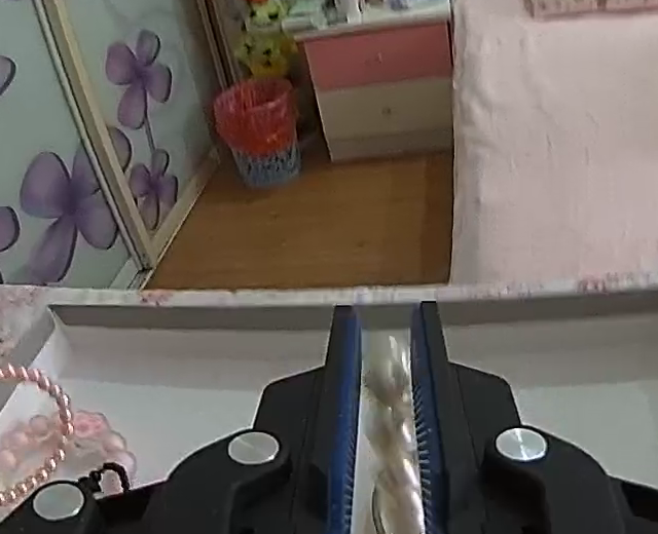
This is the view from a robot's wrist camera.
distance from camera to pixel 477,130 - 1.11 metres
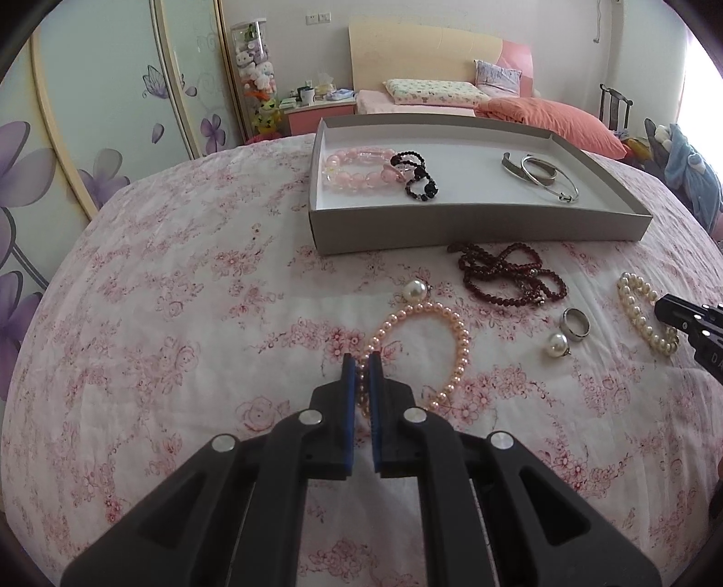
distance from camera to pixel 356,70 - 1.51 metres
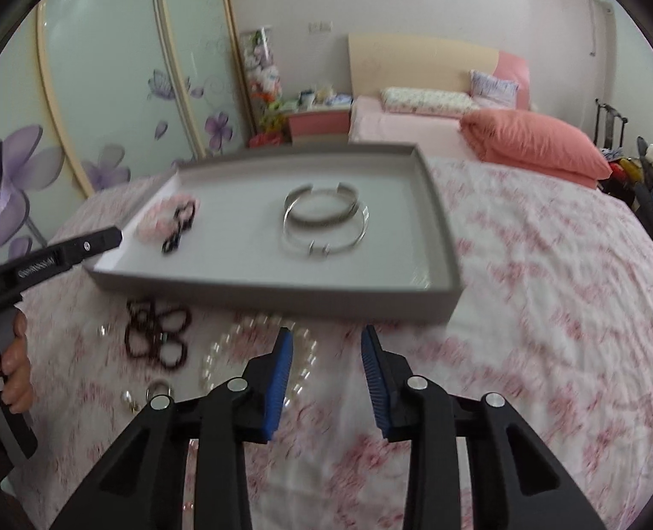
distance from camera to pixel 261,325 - 0.16 metres
